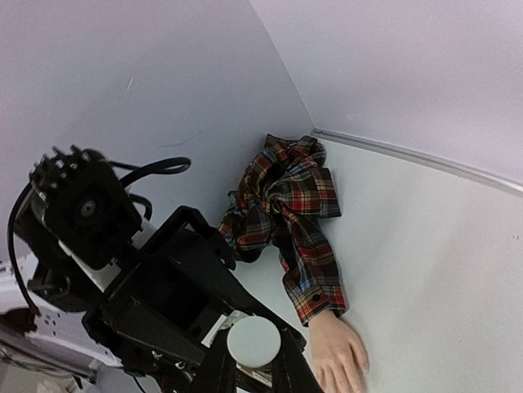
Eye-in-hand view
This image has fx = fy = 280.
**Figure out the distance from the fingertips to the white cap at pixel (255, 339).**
17 millimeters.

